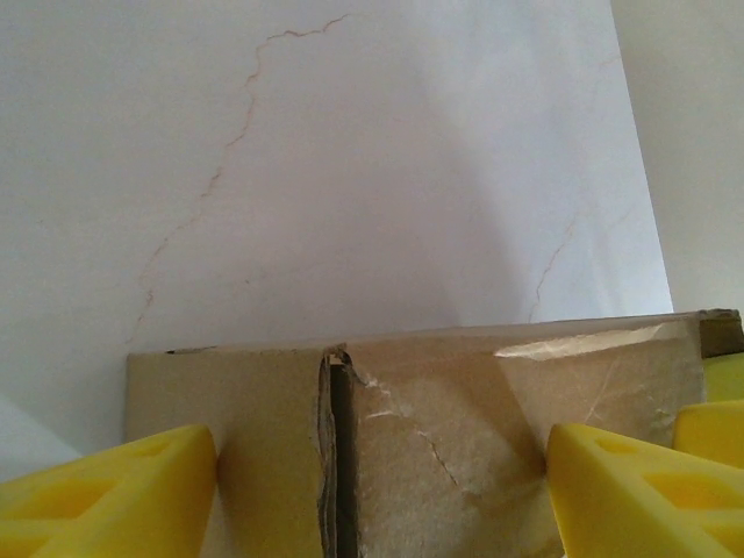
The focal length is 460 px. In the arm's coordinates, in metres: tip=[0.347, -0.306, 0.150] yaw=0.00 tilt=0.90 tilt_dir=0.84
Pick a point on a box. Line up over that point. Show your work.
Box: at (396, 444)
Going straight down, the gripper lands at: (380, 448)
Gap right in the picture ≈ -0.012 m (measured parallel to the ground, though from here the point appears right of the landing spot)
Gap up in the picture ≈ 0.005 m
Picture right, in the arm's axes = (cos(yaw), sin(yaw)) = (cos(0.00), sin(0.00)) = (1.000, 0.000)
Picture up, in the arm's axes = (-sin(yaw), cos(yaw)) = (0.000, 1.000)
Move = gap right × picture right + gap up × picture up = -0.012 × (1.000, 0.000) + 0.005 × (0.000, 1.000) = (-0.012, 0.005) m
Target = tip + move = (0.347, -0.306) + (-0.012, 0.005) = (0.335, -0.301) m
Distance to move = √((-0.012)² + 0.005²) = 0.013 m
Lined up before the move (within 0.02 m)? 0.013 < 0.02, so yes
